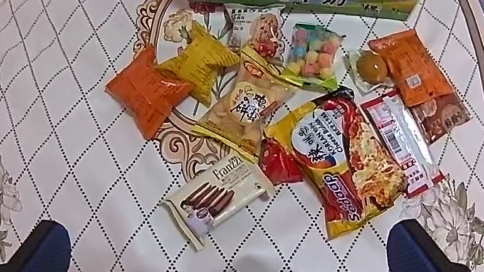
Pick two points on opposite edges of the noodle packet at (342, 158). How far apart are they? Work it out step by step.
Real span ≈ 9.7 cm
Opposite edges: (309, 179), (377, 138)
Span in the image = √((377 − 309)² + (179 − 138)²) = 79 px
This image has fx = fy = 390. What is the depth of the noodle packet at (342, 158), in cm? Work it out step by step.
Depth = focal length × real span / span in the image = 390 × 9.7 / 79 = 47.9 cm
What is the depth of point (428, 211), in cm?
43.1
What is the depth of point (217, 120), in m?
0.487
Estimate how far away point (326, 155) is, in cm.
45.0
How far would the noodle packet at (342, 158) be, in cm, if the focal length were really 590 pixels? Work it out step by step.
Depth = focal length × real span / span in the image = 590 × 9.7 / 79 = 72.4 cm
